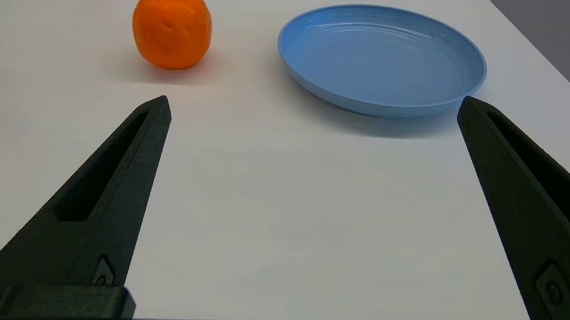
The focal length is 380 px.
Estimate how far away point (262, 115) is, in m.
0.338
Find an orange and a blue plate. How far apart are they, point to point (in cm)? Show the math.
Orange: pixel (172, 26), depth ≈ 33.6 cm
Blue plate: pixel (382, 58), depth ≈ 40.0 cm
Offset across the image ≈ 20.6 cm
Depth offset = 40.0 - 33.6 = 6.4 cm
Distance = √(offset across the image² + depth offset²) = √(20.6² + 6.4²) = 21.6 cm
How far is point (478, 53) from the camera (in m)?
0.368
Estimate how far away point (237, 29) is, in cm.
45.6
